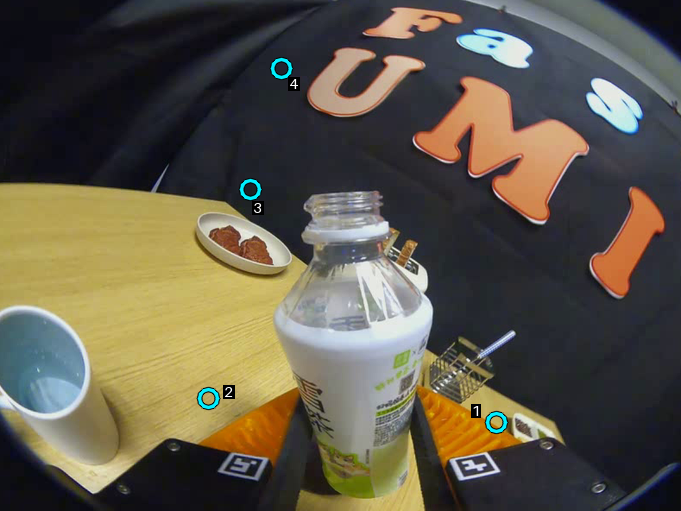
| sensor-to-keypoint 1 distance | 356 millimetres |
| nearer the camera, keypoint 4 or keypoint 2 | keypoint 2 |
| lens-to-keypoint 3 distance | 759 millimetres |
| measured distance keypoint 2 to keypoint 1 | 463 millimetres |
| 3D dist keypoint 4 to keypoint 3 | 503 millimetres |
